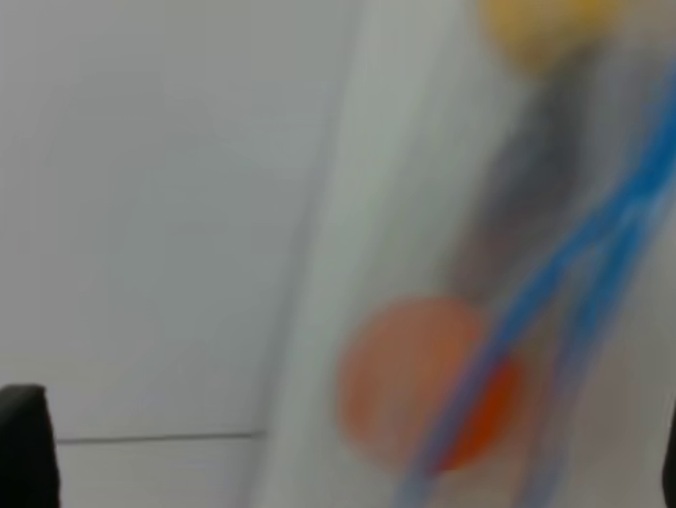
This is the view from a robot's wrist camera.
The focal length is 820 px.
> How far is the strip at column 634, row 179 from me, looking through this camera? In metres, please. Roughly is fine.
~0.31 metres.
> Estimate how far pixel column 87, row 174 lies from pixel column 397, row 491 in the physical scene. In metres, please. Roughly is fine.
~0.26 metres.
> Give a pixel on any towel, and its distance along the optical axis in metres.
I'd need a view that shows the towel, and this one doesn't.
